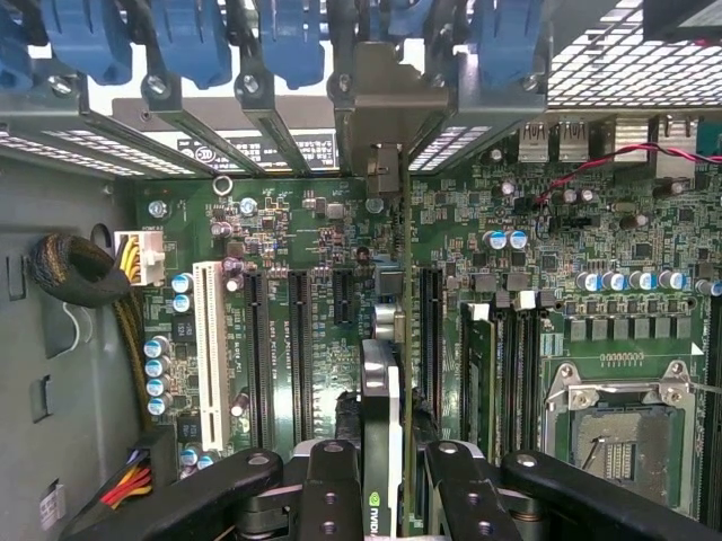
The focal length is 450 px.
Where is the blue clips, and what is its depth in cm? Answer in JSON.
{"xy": [186, 38], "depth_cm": 8.1}
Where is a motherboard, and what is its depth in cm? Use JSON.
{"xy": [632, 225], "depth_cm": 20.8}
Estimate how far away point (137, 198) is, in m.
0.204
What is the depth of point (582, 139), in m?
0.191
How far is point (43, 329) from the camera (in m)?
0.153
